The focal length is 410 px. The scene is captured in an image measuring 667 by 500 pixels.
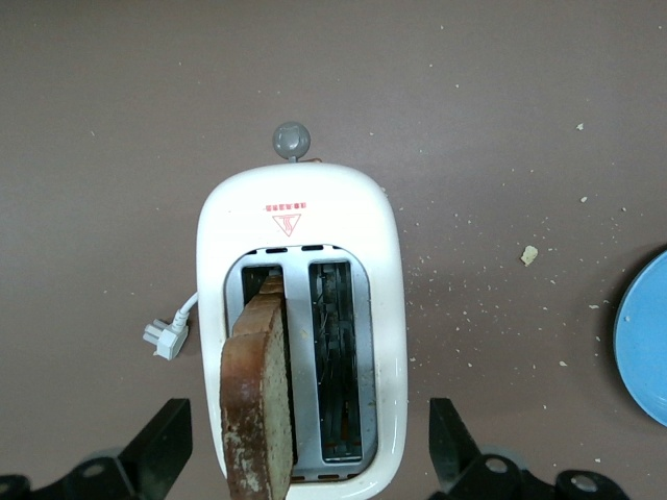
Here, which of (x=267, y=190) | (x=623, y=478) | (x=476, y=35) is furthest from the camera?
(x=623, y=478)

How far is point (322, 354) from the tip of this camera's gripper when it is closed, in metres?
0.097

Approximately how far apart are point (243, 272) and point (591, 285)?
0.344 m

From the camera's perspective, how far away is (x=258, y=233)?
24.1 centimetres

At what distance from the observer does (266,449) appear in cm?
17.9

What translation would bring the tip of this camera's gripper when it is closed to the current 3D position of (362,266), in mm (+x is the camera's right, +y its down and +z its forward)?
(25, -55, 79)

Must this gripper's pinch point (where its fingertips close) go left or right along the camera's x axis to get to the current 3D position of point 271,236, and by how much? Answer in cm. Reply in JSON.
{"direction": "left", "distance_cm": 2.9}

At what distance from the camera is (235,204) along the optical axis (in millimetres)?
241

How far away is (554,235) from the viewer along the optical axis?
15.53 inches

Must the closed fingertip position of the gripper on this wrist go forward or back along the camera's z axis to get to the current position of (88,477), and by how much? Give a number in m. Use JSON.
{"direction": "back", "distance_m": 0.064}

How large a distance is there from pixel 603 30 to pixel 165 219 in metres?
0.460

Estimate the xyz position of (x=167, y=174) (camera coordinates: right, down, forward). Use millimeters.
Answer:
(-170, -80, 402)

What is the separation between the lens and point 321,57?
1.272 feet

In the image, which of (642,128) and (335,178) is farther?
(642,128)

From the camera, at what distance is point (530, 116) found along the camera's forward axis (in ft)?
1.266

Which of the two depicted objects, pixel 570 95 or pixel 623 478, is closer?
pixel 570 95

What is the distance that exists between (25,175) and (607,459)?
26.06 inches

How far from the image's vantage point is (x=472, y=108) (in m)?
0.387

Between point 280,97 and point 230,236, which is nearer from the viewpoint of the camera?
point 230,236

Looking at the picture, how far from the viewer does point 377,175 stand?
1.298ft

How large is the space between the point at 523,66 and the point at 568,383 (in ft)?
1.041

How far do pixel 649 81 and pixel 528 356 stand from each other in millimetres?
287

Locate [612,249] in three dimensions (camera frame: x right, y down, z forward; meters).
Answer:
(0.271, -0.005, 0.393)

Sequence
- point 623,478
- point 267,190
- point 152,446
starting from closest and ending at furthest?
point 152,446 < point 267,190 < point 623,478

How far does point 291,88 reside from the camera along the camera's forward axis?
39.1cm

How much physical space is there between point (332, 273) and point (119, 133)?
290mm

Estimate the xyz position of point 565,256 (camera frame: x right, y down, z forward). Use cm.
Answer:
(22.5, 0.2, 39.6)
